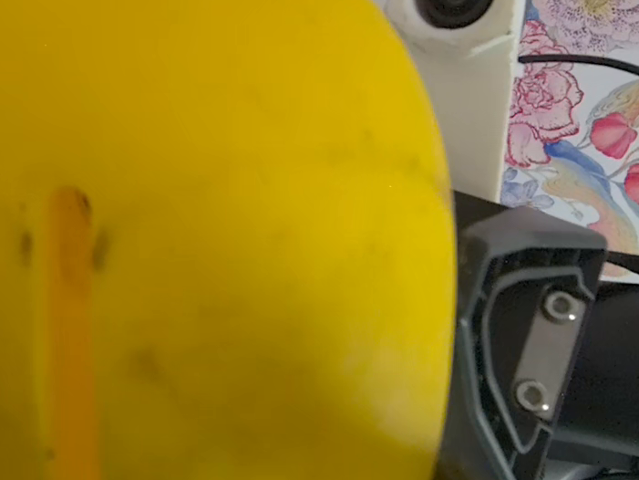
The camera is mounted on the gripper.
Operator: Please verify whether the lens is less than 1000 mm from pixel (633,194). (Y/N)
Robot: Y.
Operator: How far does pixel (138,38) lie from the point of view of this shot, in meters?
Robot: ~0.063 m.
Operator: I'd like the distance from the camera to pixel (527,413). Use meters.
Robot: ~0.162 m.
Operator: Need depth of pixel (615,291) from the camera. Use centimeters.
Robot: ~25.2 cm.
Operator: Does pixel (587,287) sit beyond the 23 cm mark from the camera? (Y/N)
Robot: N.
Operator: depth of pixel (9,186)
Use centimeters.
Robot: ~6.1 cm.
